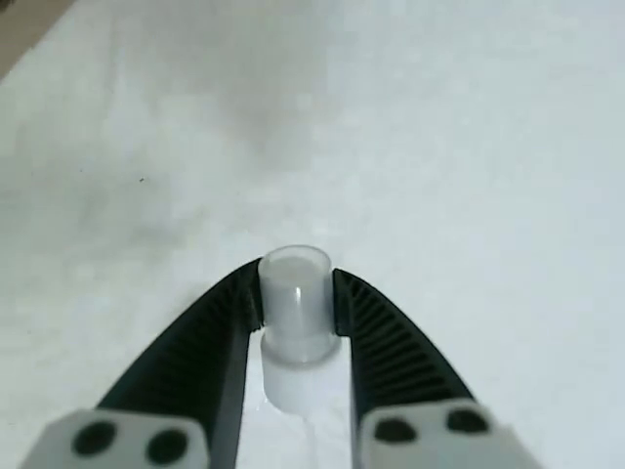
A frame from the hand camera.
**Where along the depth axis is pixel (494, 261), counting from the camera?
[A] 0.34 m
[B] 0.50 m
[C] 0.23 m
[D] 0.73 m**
C

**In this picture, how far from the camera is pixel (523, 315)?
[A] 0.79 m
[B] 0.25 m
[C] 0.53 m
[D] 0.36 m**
B

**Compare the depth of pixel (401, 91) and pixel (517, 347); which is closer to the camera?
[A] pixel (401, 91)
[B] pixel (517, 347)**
A

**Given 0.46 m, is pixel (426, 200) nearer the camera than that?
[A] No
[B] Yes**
B

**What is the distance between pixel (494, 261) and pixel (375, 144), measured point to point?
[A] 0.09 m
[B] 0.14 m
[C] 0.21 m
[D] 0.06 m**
A

